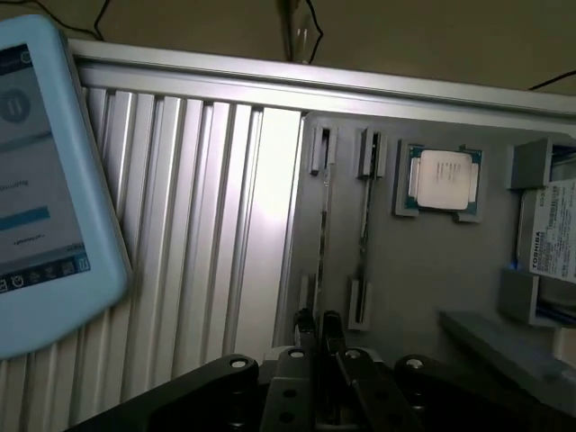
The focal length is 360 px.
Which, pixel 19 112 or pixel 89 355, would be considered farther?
pixel 89 355

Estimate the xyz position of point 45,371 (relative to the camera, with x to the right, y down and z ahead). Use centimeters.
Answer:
(-19.7, 12.3, 28.5)

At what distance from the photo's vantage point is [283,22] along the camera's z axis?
0.52 m

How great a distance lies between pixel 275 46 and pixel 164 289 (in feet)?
3.45

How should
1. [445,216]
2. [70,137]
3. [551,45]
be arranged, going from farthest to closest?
[551,45] → [445,216] → [70,137]

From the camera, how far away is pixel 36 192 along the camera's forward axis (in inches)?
9.70

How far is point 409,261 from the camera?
0.883 feet

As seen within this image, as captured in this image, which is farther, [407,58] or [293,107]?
[407,58]

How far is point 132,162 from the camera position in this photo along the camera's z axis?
281 mm

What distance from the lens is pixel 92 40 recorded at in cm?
27.9

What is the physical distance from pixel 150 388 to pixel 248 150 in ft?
0.68

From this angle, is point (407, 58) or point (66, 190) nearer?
point (66, 190)

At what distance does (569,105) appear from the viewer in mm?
273

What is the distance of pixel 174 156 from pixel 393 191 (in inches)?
6.82

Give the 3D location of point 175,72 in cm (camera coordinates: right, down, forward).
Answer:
(-9.1, -12.0, 28.5)

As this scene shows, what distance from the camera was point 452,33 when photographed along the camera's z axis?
1.13 meters

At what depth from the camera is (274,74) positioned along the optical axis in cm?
27.7

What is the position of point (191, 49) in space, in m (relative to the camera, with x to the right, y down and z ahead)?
(-0.310, -0.552, 1.135)

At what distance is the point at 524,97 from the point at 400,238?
0.484ft

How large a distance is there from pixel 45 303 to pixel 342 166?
0.24 meters

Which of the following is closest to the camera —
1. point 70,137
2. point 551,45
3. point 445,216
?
point 70,137

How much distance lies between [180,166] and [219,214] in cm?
4.9

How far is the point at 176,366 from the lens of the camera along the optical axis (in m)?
0.28
